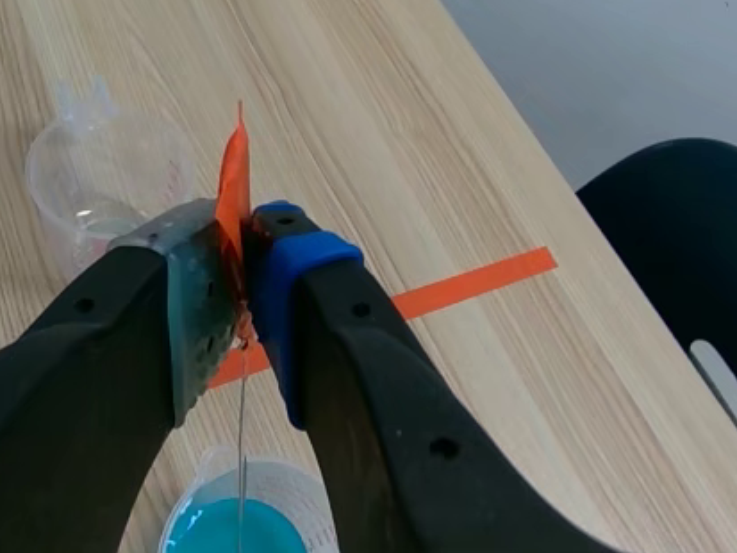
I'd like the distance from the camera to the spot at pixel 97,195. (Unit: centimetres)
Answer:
46.7 cm.
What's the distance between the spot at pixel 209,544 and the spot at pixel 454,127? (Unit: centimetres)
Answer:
39.0 cm.
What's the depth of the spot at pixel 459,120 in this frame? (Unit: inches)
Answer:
24.3 in.
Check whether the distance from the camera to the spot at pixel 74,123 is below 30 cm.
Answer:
No.
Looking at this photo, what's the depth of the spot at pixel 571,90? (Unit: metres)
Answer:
1.121 m.
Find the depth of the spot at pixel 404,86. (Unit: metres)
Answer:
0.614 m.
